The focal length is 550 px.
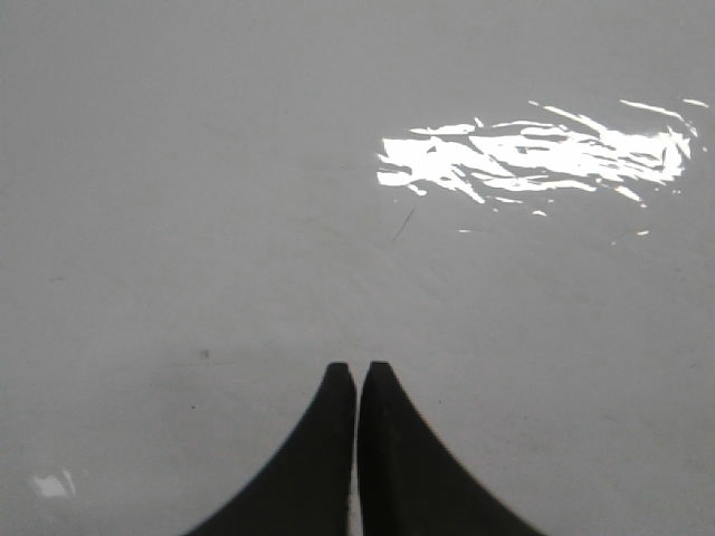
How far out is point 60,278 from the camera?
0.699ft

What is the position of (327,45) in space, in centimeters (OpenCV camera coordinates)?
(-1.3, -8.8, 24.3)

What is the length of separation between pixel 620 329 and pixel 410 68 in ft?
0.442

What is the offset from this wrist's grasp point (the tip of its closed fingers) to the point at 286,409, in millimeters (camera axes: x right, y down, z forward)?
(-25, 25, 79)

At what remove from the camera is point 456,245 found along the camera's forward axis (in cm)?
21.3

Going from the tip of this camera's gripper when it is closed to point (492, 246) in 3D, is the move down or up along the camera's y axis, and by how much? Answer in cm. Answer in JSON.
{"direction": "up", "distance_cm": 3.3}

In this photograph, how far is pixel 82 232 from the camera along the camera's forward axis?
21.8cm

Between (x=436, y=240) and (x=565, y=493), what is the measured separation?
9.7 cm

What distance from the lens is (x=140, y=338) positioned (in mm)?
205

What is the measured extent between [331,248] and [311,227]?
12 millimetres

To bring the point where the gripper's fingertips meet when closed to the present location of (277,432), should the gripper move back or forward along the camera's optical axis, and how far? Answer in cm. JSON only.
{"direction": "forward", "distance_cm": 7.6}

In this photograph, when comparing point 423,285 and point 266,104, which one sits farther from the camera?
point 266,104

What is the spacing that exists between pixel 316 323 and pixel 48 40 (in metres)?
0.178

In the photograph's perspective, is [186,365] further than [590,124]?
No

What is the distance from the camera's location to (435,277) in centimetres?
20.9

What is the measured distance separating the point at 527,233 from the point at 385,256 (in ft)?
0.182

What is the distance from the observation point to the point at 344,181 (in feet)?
0.730

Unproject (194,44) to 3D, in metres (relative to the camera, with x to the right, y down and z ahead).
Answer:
(-0.072, -0.089, 0.245)

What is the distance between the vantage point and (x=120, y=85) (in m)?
0.240

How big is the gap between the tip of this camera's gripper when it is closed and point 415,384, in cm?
8.4

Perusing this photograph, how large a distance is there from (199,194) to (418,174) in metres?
0.089

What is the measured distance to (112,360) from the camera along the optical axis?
203 mm

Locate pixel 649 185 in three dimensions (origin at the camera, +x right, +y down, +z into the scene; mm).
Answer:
(115, -24, 219)

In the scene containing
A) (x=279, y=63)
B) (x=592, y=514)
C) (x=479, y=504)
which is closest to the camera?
(x=479, y=504)

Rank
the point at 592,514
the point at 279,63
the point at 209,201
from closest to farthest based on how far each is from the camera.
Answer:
the point at 592,514 → the point at 209,201 → the point at 279,63

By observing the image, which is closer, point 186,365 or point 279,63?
point 186,365

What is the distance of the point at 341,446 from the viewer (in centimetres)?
8.1
